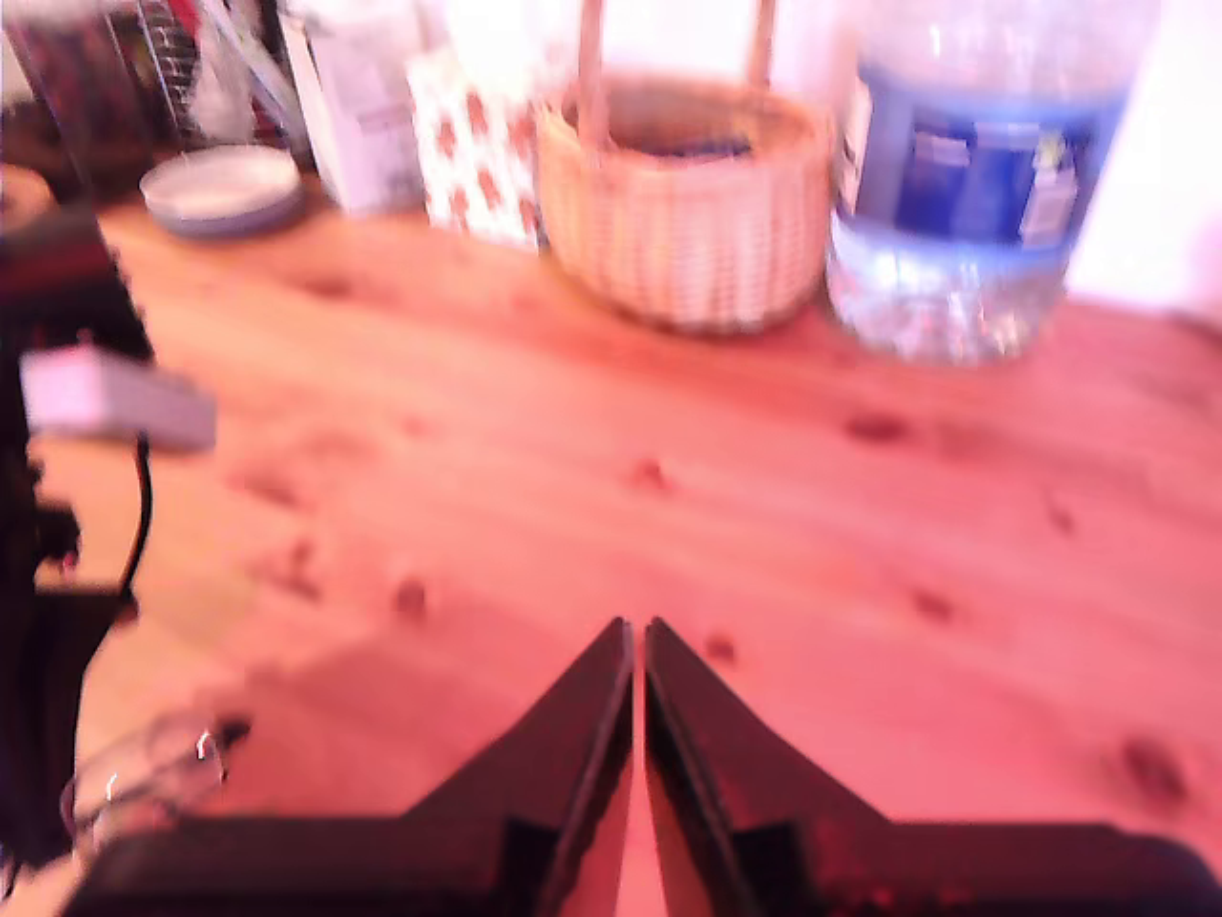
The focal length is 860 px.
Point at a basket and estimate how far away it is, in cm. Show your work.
Position in the image: (707, 243)
Endpoints: (539, 167), (829, 167)
Size in pixels = 829 − 539 = 290 px
Physical size ≈ 19.2 cm
Distance from the camera = focal length × physical size / size in pixels = 860 × 19.2 / 290 = 56.9 cm
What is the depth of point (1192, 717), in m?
0.365
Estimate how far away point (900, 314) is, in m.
0.555
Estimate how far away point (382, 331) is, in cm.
60.1
